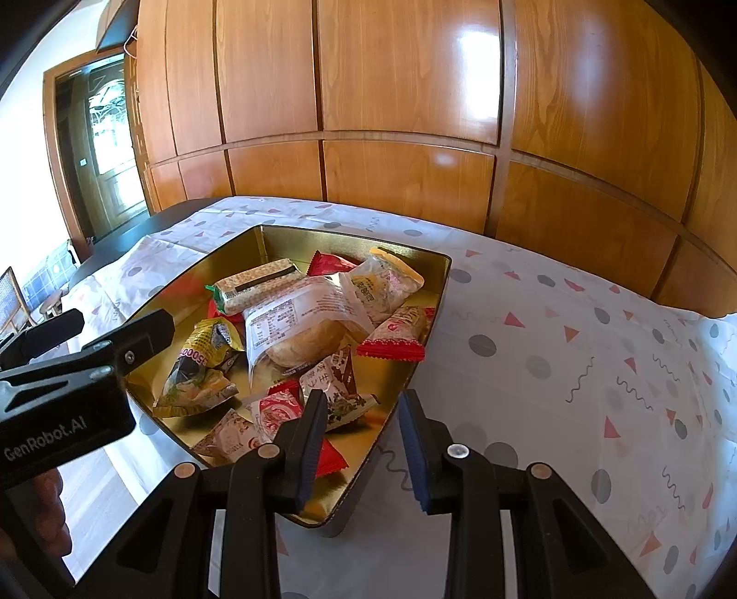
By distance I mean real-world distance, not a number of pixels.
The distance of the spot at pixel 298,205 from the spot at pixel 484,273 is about 422 millimeters.
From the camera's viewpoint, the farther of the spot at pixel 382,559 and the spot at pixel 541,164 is the spot at pixel 541,164.
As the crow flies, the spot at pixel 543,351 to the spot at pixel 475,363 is 90 millimeters.
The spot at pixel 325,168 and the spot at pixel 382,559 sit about 682 millimeters from each other.
